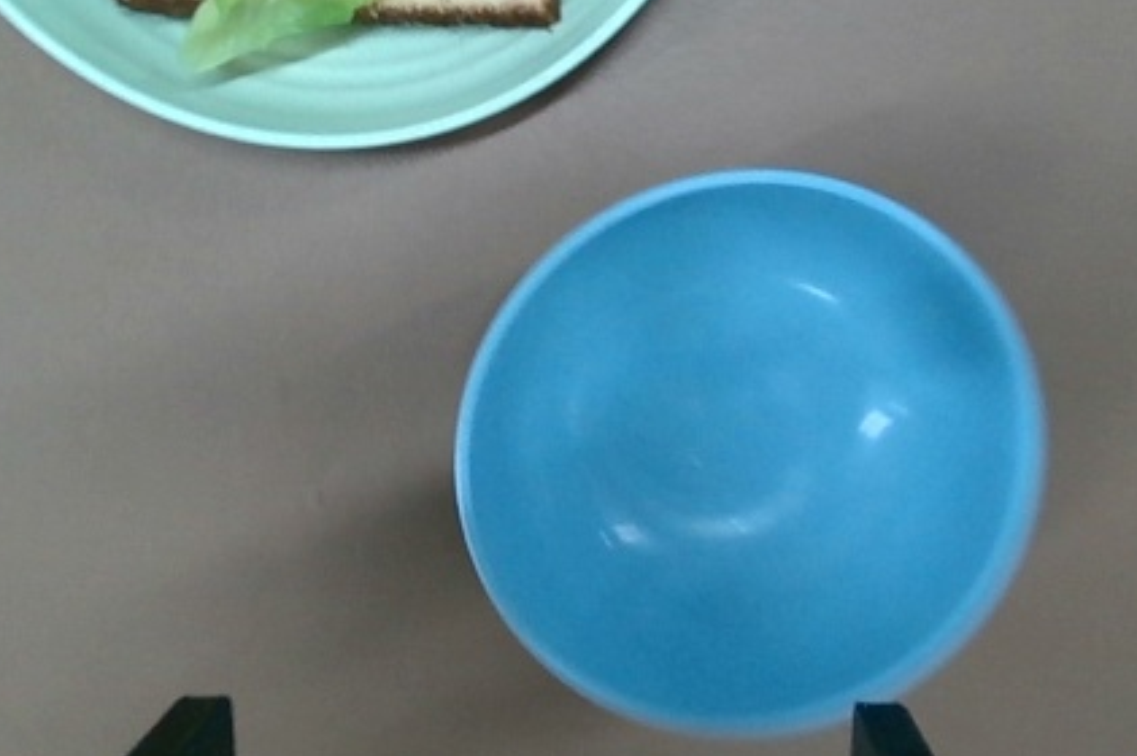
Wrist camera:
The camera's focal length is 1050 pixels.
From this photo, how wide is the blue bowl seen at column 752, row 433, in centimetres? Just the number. 13.5
